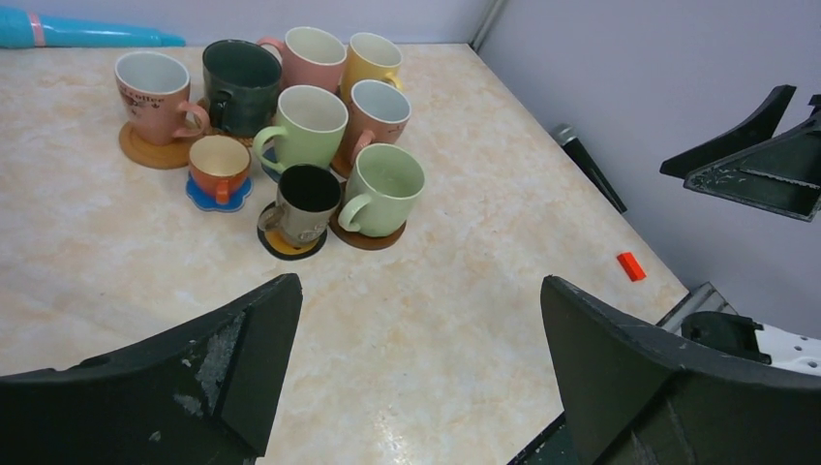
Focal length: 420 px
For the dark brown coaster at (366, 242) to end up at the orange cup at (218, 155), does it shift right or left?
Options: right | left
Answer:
left
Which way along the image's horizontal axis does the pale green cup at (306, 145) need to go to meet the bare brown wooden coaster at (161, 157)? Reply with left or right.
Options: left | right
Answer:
left
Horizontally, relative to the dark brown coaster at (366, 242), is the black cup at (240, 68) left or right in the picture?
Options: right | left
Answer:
left
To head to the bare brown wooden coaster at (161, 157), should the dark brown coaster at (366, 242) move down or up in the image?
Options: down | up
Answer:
up
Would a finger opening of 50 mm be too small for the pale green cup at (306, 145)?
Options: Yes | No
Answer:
Yes
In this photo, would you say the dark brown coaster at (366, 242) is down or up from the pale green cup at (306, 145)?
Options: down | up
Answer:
down
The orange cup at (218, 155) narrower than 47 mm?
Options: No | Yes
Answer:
No
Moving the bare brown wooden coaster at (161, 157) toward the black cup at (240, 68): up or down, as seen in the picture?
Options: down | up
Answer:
up
